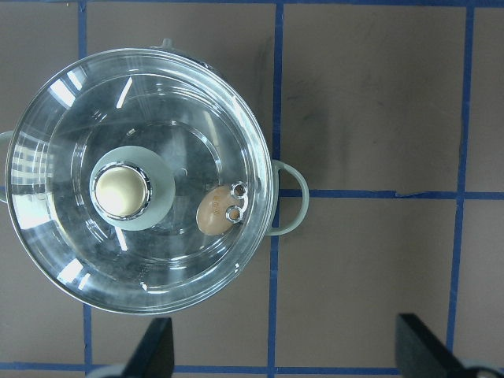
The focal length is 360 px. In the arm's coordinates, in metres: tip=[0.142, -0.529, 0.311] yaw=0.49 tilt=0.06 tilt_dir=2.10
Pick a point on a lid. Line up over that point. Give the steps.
Lid: pixel (140, 188)
Spot straight below the gripper: (265, 227)
Gap right in the image ≈ -0.095 m
Gap up in the image ≈ 0.058 m
Image right, in the arm's axes = (cos(yaw), sin(yaw)) = (cos(0.49), sin(0.49)) = (0.882, 0.471)
Image up, in the arm's axes = (-sin(yaw), cos(yaw)) = (-0.471, 0.882)
Move = gap right * image right + gap up * image up = -0.095 * (0.882, 0.471) + 0.058 * (-0.471, 0.882) = (-0.111, 0.006) m
Goal = tip + move = (0.142, -0.529) + (-0.111, 0.006) = (0.031, -0.523) m
Length of the move = sqrt((-0.111)^2 + 0.006^2) = 0.111 m
Lined up before the move (within 0.02 m)? 0.111 >= 0.02, so no
